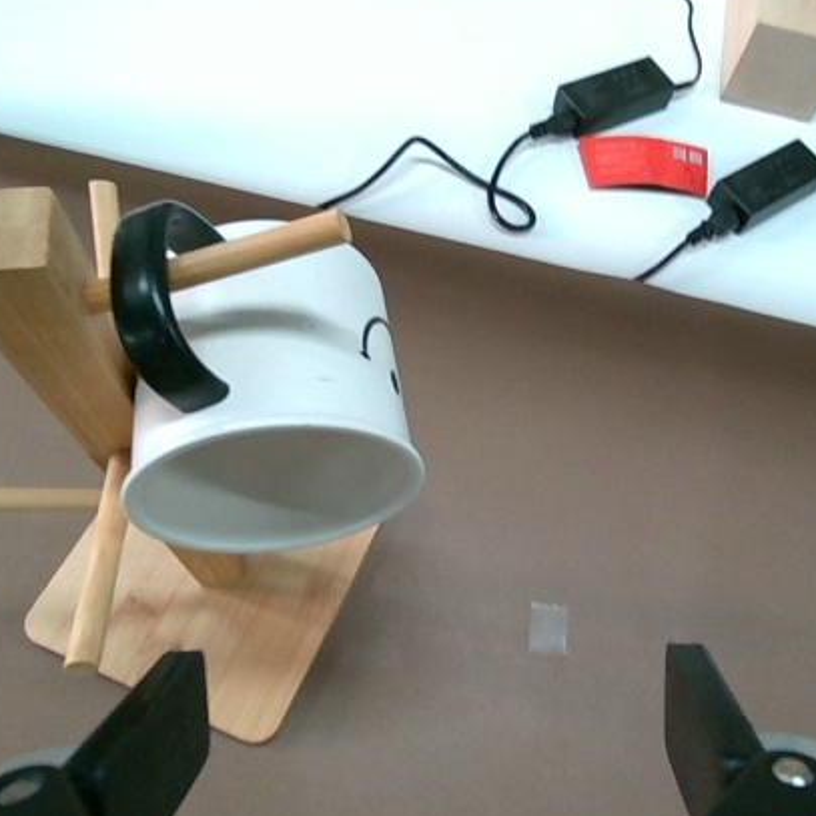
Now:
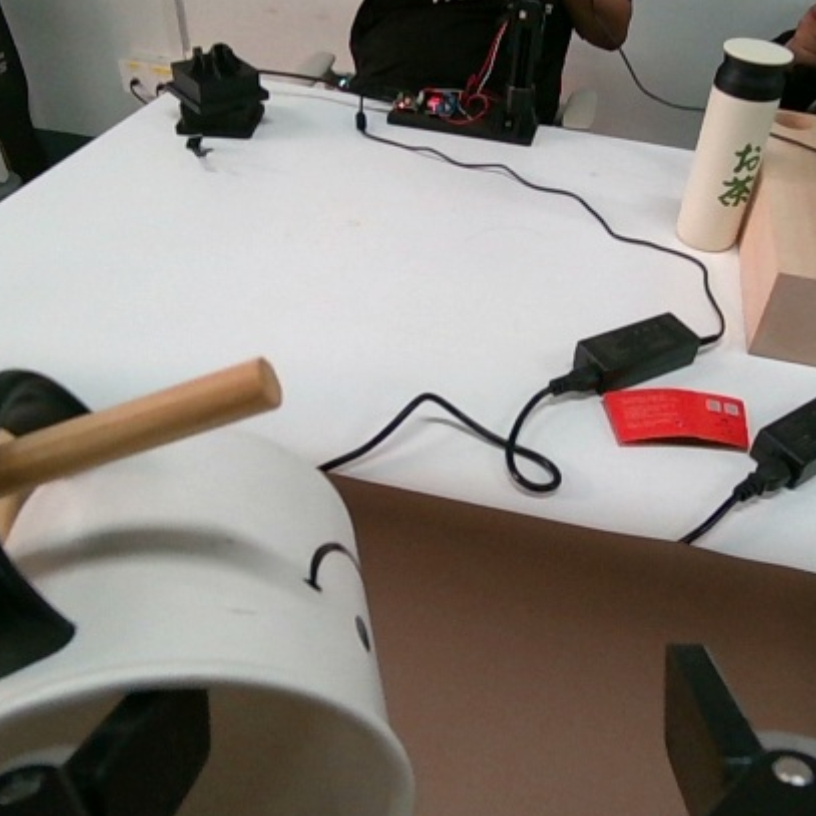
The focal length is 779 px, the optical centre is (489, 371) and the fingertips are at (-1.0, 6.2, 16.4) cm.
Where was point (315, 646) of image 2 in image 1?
[371, 401]
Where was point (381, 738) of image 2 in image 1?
[409, 455]
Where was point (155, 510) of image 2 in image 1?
[259, 294]
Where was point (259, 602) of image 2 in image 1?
[334, 370]
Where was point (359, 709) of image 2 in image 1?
[397, 439]
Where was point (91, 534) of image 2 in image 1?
[220, 311]
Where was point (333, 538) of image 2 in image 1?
[375, 313]
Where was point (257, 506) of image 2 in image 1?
[324, 292]
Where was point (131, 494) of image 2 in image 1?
[240, 284]
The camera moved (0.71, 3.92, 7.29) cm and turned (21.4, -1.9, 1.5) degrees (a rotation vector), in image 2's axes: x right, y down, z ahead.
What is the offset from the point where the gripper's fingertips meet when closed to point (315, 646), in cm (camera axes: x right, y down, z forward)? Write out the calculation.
Same point in image 1: (371, 401)
Lens distortion: small
Without the rotation = (371, 401) rotated by (-21.4, 1.9, -1.5) degrees = (393, 714)
Shift in x = 393 − 315 = 78 px
Pixels from centre = 393 − 489 = -96 px
Depth = (focal length × move right − pixels from centre × move ahead) / shift = (779 × 0.71 − (-96) × 7.29) / 78 = (553.09 − (-699.84)) / 78 = 1252.93 / 78 = 16.1 cm
Right of the camera = (x − centre x) × depth / focal length = (315 − 489) × 16.1 / 779 = -3.6 cm
Down from the camera = (y − centre y) × depth / focal length = (646 − 371) × 16.1 / 779 = 5.7 cm
From the fingertips = (right, down, depth) − fingertips = (-3.6, 5.7, 16.1) − (-1.0, 6.2, 16.4) = (-2.6, -0.5, -0.3) cm
If I closed now, would that point be between the fingertips? maybe
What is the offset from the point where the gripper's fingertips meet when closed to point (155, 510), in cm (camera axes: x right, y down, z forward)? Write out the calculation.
Same point in image 1: (259, 294)
Lens distortion: small
Without the rotation = (259, 294) rotated by (-21.4, 1.9, -1.5) degrees = (281, 596)
Shift in x = 281 − 155 = 126 px
Pixels from centre = 281 − 489 = -208 px
Depth = (focal length × move right − pixels from centre × move ahead) / shift = (779 × 0.71 − (-208) × 7.29) / 126 = (553.09 − (-1516.32)) / 126 = 2069.41 / 126 = 16.4 cm
Right of the camera = (x − centre x) × depth / focal length = (155 − 489) × 16.4 / 779 = -7.0 cm
Down from the camera = (y − centre y) × depth / focal length = (510 − 371) × 16.4 / 779 = 2.9 cm
From the fingertips = (right, down, depth) − fingertips = (-7.0, 2.9, 16.4) − (-1.0, 6.2, 16.4) = (-6.0, -3.3, 0.0) cm
If I closed now, would that point be between the fingertips? no
